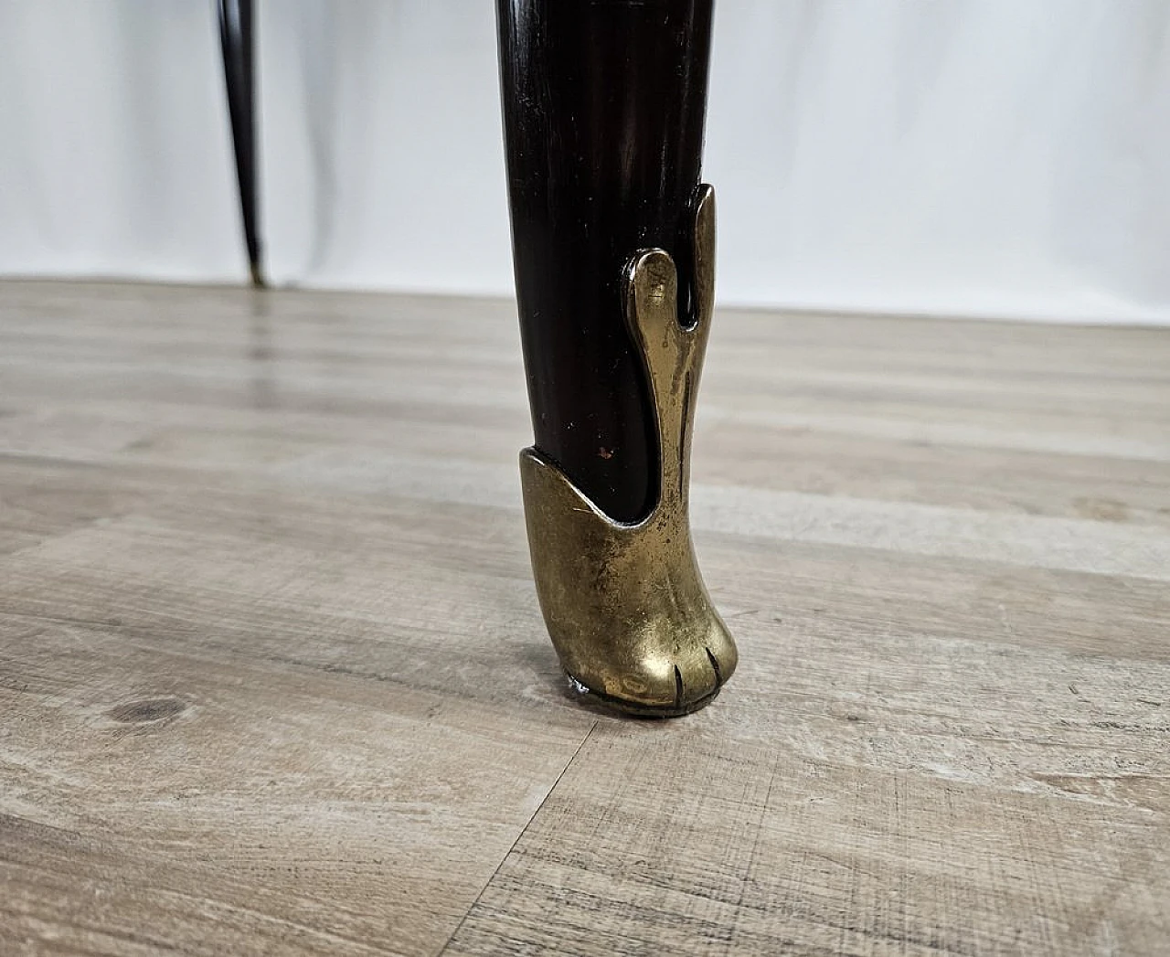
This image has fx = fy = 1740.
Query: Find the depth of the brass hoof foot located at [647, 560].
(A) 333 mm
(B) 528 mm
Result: (A) 333 mm
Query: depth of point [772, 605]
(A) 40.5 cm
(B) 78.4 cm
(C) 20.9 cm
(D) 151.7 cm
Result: (A) 40.5 cm
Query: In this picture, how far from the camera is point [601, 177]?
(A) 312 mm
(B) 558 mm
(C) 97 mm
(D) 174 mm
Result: (A) 312 mm
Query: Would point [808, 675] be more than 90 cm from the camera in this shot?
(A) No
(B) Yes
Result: (A) No
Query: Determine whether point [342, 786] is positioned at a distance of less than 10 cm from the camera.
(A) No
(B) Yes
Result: (A) No
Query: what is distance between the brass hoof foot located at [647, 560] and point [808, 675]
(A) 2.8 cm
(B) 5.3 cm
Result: (B) 5.3 cm
